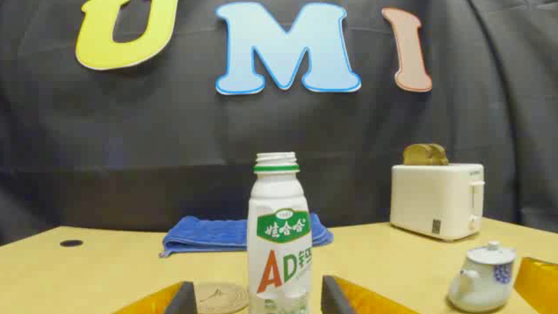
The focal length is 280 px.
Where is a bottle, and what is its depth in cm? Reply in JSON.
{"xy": [279, 221], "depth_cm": 23.4}
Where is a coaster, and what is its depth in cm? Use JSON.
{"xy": [220, 297], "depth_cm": 35.4}
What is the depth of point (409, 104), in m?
0.732
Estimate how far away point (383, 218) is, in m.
0.723
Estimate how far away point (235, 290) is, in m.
0.374
